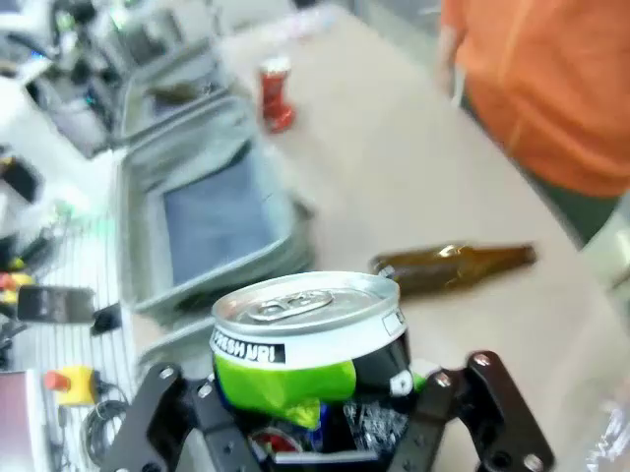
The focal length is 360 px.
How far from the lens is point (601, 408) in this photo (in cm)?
27.6

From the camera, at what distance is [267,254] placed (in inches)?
13.70

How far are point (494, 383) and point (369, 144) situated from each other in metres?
0.48

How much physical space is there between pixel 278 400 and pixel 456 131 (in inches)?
20.71

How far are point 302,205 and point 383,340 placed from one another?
0.38 meters

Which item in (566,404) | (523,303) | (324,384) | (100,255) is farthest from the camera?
(100,255)

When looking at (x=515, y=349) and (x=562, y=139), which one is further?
(x=562, y=139)

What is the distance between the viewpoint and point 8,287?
0.63 meters

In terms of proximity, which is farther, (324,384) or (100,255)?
(100,255)

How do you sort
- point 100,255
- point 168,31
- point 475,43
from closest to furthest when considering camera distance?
point 475,43
point 100,255
point 168,31

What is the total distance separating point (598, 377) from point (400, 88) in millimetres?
548

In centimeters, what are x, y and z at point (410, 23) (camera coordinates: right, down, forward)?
(69.6, -161.2, 221.3)

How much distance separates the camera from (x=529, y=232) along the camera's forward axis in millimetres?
404

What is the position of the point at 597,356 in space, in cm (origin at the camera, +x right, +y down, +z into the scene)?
(32.6, 13.2, 30.7)

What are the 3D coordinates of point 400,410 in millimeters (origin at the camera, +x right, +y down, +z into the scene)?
(25, 50, 96)

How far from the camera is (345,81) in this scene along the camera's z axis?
24.63 inches

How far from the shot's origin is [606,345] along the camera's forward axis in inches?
12.16

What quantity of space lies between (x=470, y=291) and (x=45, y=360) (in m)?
0.84

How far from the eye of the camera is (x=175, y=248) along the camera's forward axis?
495 mm

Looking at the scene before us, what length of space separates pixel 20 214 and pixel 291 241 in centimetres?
111.1

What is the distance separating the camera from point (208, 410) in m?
0.09

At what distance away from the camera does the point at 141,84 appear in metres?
0.70

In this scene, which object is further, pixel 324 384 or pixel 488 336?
pixel 488 336
